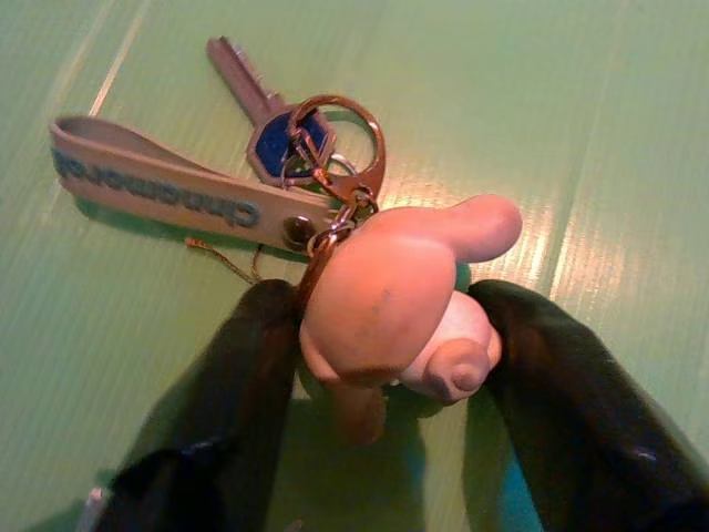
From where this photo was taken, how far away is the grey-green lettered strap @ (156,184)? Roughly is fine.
11 cm
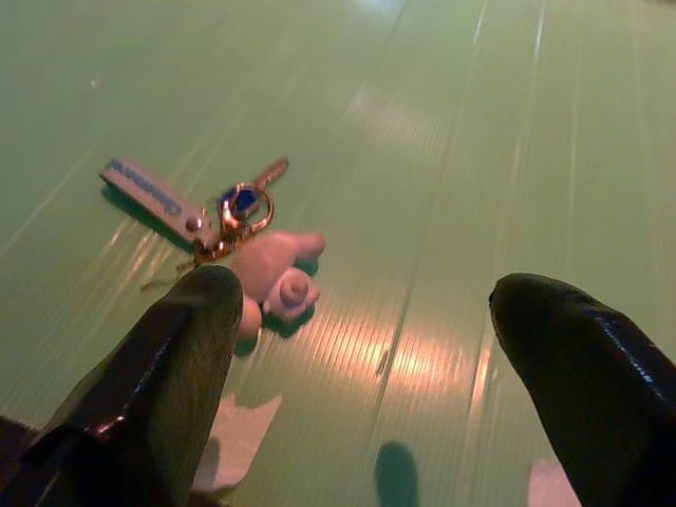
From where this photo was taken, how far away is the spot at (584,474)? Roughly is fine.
7 cm
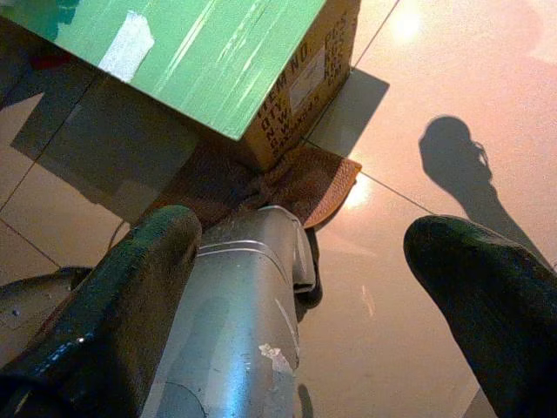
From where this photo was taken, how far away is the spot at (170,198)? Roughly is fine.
73 cm
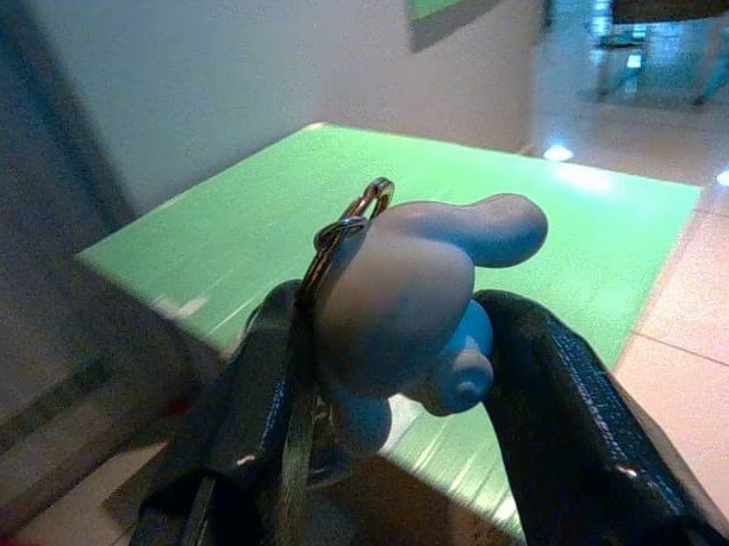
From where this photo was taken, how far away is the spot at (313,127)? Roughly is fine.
86 cm
